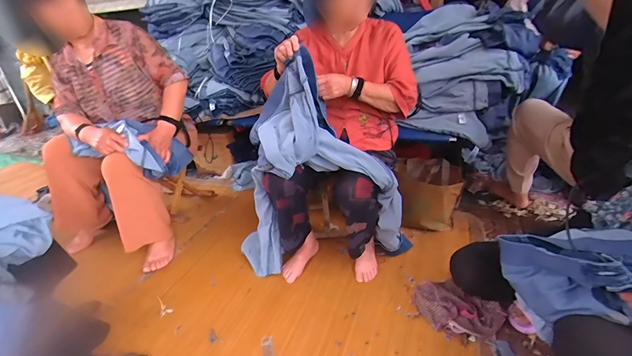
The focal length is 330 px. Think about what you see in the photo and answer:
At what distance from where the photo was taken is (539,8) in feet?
4.34

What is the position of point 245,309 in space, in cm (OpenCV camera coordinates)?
(-23.8, 44.4, 110.1)

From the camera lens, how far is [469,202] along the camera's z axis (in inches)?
58.56

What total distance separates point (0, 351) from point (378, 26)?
1.24 m

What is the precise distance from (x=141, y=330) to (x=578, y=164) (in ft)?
4.49

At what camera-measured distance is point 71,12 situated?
1097 mm

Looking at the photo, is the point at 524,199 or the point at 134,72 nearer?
the point at 134,72

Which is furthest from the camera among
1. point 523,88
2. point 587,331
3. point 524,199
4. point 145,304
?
point 524,199

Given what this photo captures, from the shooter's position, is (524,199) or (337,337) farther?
(524,199)

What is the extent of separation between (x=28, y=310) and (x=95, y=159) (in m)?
0.71

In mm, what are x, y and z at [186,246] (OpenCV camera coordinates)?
(-549, 290, 1383)

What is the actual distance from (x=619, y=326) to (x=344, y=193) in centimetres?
64.4

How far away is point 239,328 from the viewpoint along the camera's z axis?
1043 mm

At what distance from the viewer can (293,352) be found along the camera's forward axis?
3.203 ft

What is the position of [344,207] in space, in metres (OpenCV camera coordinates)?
(0.088, 0.089, 0.999)

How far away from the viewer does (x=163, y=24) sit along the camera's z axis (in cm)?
165.9

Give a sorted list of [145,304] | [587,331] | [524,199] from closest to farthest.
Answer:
1. [587,331]
2. [145,304]
3. [524,199]

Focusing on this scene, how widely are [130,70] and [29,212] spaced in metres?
0.60

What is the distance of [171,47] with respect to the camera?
5.587ft

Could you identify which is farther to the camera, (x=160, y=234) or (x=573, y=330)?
(x=160, y=234)

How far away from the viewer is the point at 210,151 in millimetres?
1625

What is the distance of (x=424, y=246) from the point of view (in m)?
1.28

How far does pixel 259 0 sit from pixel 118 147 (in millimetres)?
944
